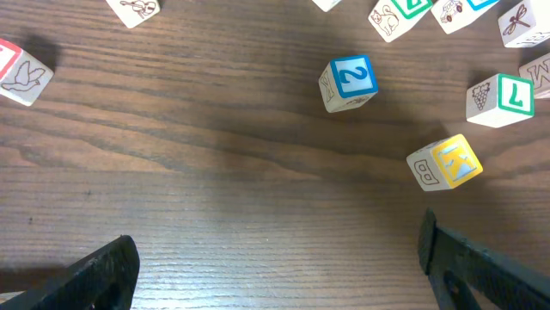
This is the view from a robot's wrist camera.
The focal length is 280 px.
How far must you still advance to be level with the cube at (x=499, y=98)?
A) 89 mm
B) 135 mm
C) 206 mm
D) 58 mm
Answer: B) 135 mm
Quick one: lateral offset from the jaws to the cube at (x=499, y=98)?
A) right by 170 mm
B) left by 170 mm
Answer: A) right by 170 mm
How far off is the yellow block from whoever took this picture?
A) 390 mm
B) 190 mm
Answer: B) 190 mm
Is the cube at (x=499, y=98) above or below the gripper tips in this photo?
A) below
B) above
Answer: B) above
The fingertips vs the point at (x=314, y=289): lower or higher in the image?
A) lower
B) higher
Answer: B) higher
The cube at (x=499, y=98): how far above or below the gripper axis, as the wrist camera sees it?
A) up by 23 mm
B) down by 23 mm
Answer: A) up by 23 mm
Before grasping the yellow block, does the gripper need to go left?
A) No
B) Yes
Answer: A) No
